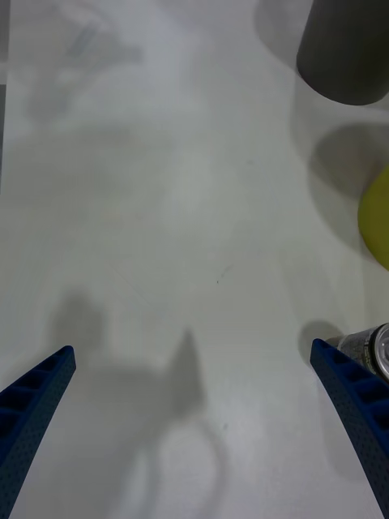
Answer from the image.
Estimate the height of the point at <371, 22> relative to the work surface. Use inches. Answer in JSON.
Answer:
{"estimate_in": 4.6}
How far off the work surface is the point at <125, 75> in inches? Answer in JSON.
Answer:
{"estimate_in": 0.0}
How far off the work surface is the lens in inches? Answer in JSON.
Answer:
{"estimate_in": 12.8}
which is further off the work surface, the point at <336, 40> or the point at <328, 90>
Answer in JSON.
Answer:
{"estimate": "point at <336, 40>"}
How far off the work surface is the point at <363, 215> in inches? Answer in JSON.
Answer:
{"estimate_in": 0.7}
